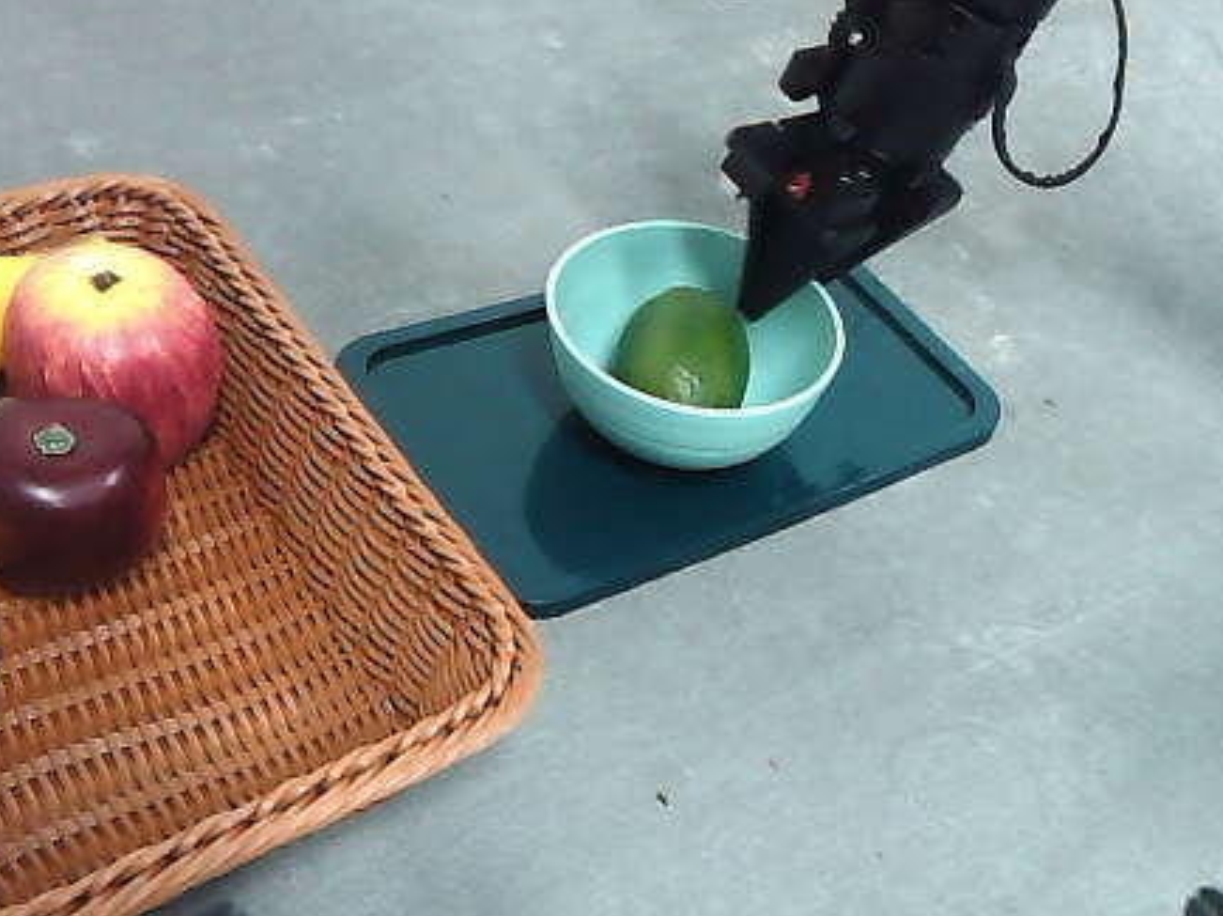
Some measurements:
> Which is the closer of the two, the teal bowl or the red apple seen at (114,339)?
The red apple
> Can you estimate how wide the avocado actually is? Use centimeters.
5.1 centimeters
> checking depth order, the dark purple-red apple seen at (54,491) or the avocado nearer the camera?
The dark purple-red apple
